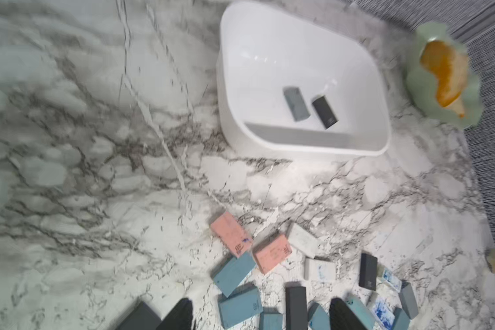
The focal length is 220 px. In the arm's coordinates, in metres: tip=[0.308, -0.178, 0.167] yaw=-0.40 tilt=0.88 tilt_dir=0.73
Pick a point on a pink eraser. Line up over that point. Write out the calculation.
Pink eraser: at (238, 241)
Going straight down, the gripper lands at: (189, 278)
Error right in the picture ~ 0.045 m
Error up in the picture ~ 0.034 m
Picture right, in the arm's axes = (cos(yaw), sin(yaw)) = (cos(-0.40), sin(-0.40)) = (0.921, -0.389)
Picture up, in the arm's axes = (-sin(yaw), cos(yaw)) = (0.389, 0.921)
Move = error right * picture right + error up * picture up = 0.045 * (0.921, -0.389) + 0.034 * (0.389, 0.921) = (0.055, 0.014) m
Goal = tip + move = (0.308, -0.178) + (0.055, 0.014) = (0.363, -0.164) m
Distance to move = sqrt(0.055**2 + 0.014**2) = 0.057 m
Lined up to begin with (within 0.02 m)? 0.057 >= 0.02, so no
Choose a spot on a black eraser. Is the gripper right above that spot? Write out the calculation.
Black eraser: at (295, 292)
Going straight down, the gripper lands at: (189, 278)
Error right in the picture ~ 0.121 m
Error up in the picture ~ -0.018 m
Picture right, in the arm's axes = (cos(yaw), sin(yaw)) = (cos(-0.40), sin(-0.40)) = (0.921, -0.389)
Picture up, in the arm's axes = (-sin(yaw), cos(yaw)) = (0.389, 0.921)
Move = error right * picture right + error up * picture up = 0.121 * (0.921, -0.389) + (-0.018) * (0.389, 0.921) = (0.104, -0.064) m
Goal = tip + move = (0.308, -0.178) + (0.104, -0.064) = (0.412, -0.242) m
Distance to move = sqrt(0.104**2 + (-0.064)**2) = 0.122 m
Lined up (within 0.02 m)? 0.122 >= 0.02, so no
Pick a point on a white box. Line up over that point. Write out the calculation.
White box: at (319, 269)
Going straight down, the gripper lands at: (189, 278)
Error right in the picture ~ 0.159 m
Error up in the picture ~ 0.005 m
Picture right, in the arm's axes = (cos(yaw), sin(yaw)) = (cos(-0.40), sin(-0.40)) = (0.921, -0.389)
Picture up, in the arm's axes = (-sin(yaw), cos(yaw)) = (0.389, 0.921)
Move = error right * picture right + error up * picture up = 0.159 * (0.921, -0.389) + 0.005 * (0.389, 0.921) = (0.148, -0.057) m
Goal = tip + move = (0.308, -0.178) + (0.148, -0.057) = (0.456, -0.235) m
Distance to move = sqrt(0.148**2 + (-0.057)**2) = 0.159 m
Lined up to begin with (within 0.02 m)? 0.159 >= 0.02, so no
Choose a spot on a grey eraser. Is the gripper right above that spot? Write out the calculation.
Grey eraser: at (407, 295)
Going straight down, the gripper lands at: (189, 278)
Error right in the picture ~ 0.330 m
Error up in the picture ~ -0.035 m
Picture right, in the arm's axes = (cos(yaw), sin(yaw)) = (cos(-0.40), sin(-0.40)) = (0.921, -0.389)
Picture up, in the arm's axes = (-sin(yaw), cos(yaw)) = (0.389, 0.921)
Move = error right * picture right + error up * picture up = 0.330 * (0.921, -0.389) + (-0.035) * (0.389, 0.921) = (0.290, -0.161) m
Goal = tip + move = (0.308, -0.178) + (0.290, -0.161) = (0.598, -0.339) m
Distance to move = sqrt(0.290**2 + (-0.161)**2) = 0.332 m
Lined up (within 0.02 m)? 0.332 >= 0.02, so no
